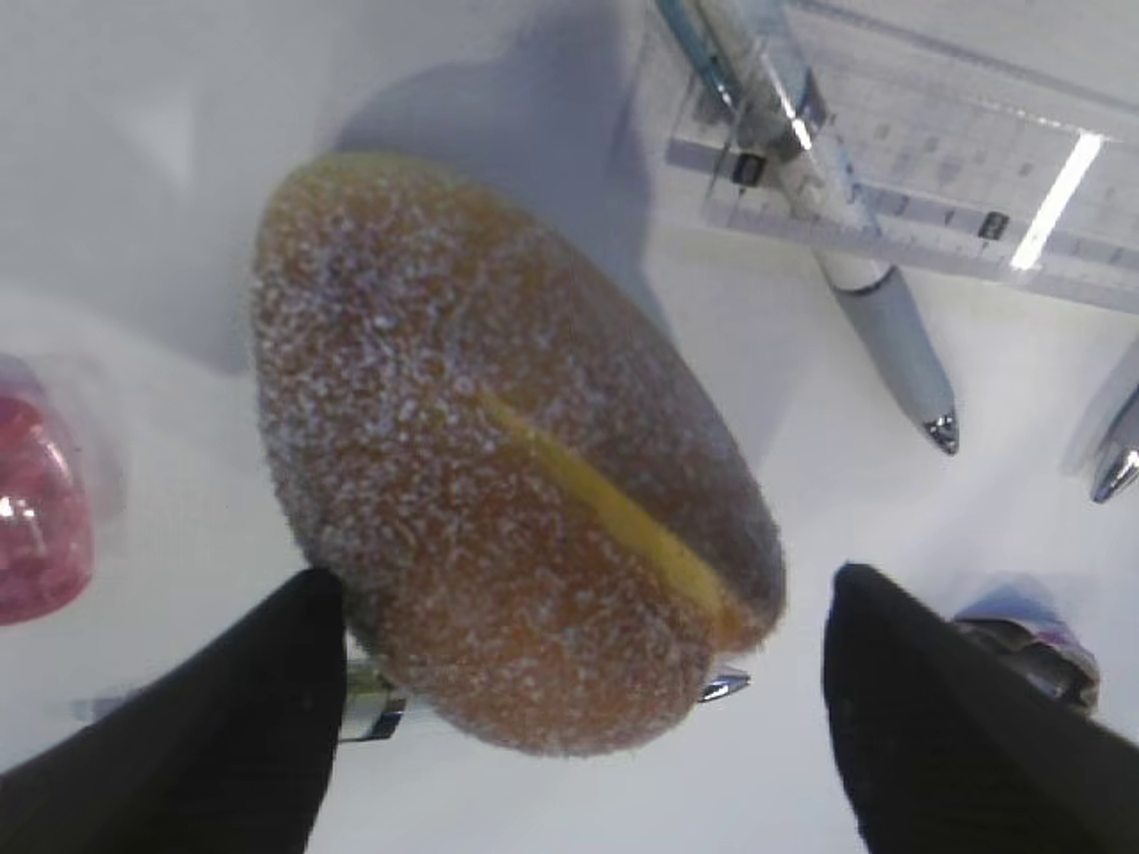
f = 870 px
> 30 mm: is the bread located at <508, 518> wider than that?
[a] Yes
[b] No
a
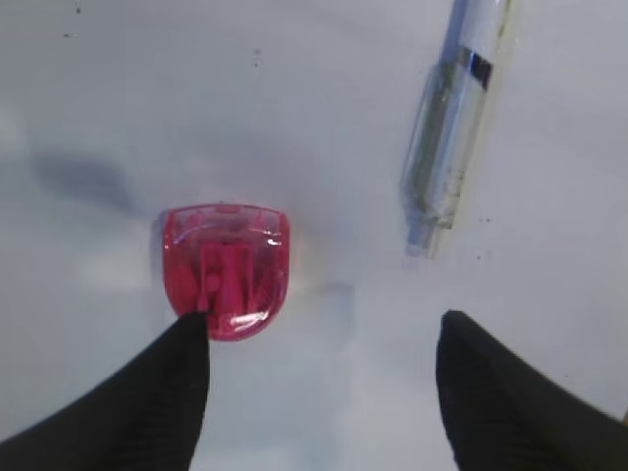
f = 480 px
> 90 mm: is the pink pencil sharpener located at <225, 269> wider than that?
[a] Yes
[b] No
b
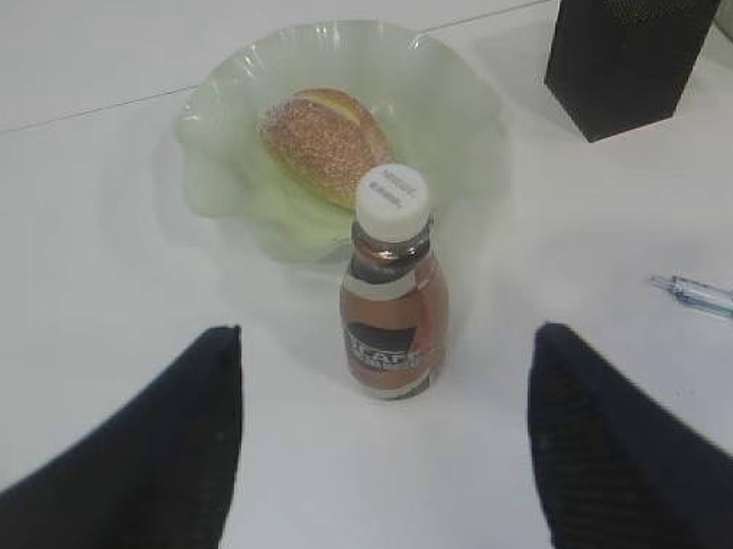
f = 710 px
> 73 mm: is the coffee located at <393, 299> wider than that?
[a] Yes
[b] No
b
